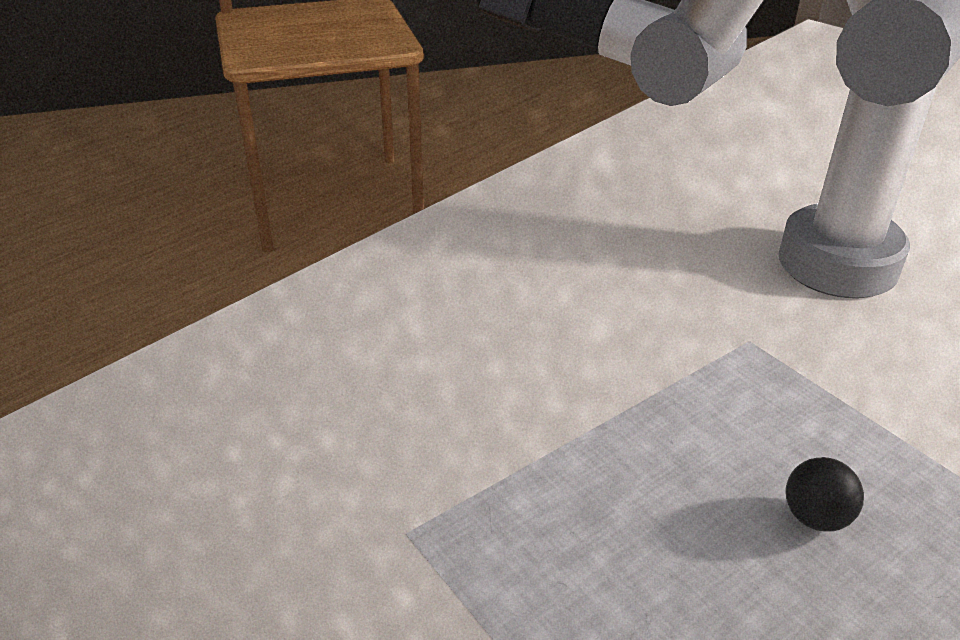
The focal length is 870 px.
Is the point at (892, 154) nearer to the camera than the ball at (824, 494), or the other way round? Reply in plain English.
The ball at (824, 494) is in front.

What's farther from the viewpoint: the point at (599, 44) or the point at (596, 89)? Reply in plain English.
The point at (596, 89) is further away.

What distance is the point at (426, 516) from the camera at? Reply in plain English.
487 mm.

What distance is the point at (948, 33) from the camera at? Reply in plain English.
It's 527 mm away.

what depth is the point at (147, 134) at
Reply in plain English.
I'd say 2637 mm.

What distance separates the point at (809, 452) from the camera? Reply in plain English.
Somewhere near 527 mm.

